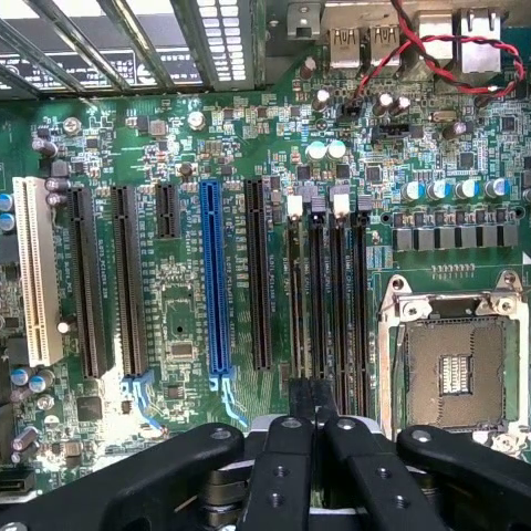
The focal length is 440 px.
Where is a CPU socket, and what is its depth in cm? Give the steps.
Position in the image: (455, 371)
Edge pixels: (378, 359), (528, 356)
Apparent size = √((528 − 378)² + (359 − 356)²) = 150 px
Physical size ≈ 7.7 cm
Depth = focal length × physical size ÷ apparent size = 440 × 7.7 ÷ 150 = 22.6 cm
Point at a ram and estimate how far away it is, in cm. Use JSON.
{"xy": [318, 321], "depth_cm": 21.3}
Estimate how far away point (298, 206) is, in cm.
19.4
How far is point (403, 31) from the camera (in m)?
0.187
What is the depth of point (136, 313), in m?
0.206
